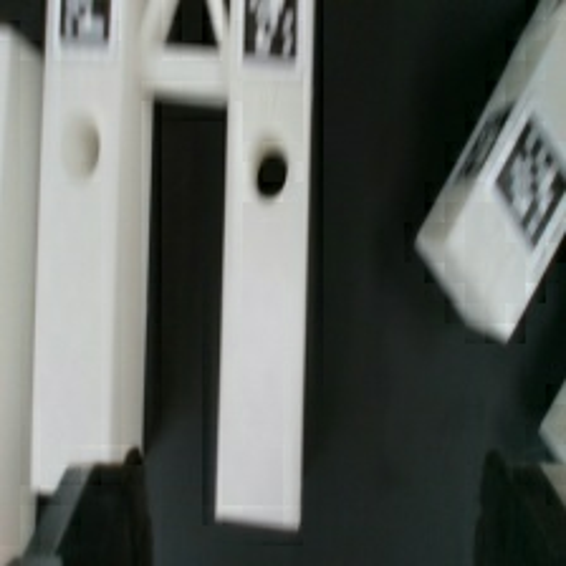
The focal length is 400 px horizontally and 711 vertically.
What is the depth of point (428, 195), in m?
0.173
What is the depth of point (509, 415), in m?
0.170
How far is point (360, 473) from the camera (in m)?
0.173
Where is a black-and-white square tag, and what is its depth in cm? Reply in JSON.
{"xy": [271, 26], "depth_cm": 14.8}
